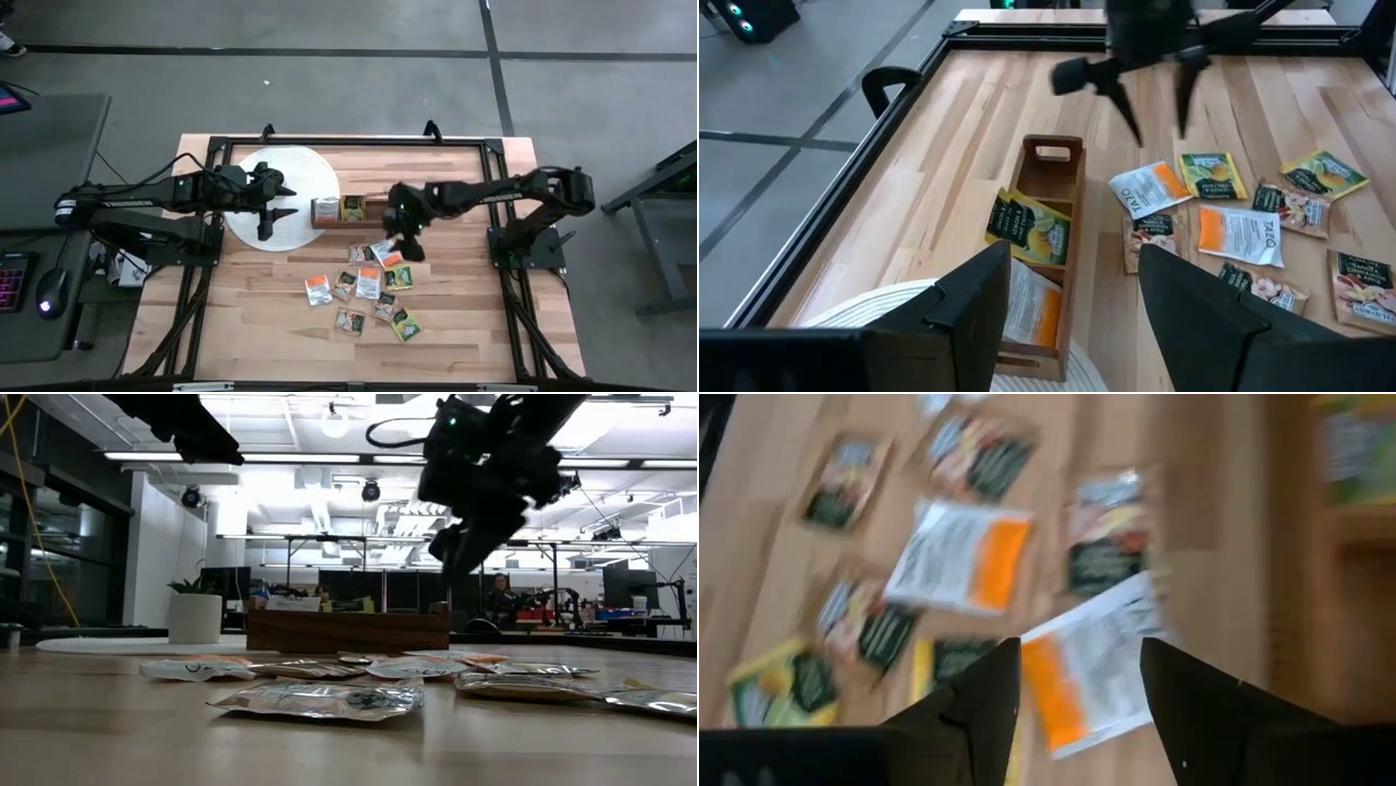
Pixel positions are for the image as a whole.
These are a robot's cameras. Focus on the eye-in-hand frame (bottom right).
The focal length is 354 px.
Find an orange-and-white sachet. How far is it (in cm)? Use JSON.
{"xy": [1092, 671], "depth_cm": 17.8}
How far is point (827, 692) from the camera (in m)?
0.22
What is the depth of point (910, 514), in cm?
23.5
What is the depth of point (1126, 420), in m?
0.21
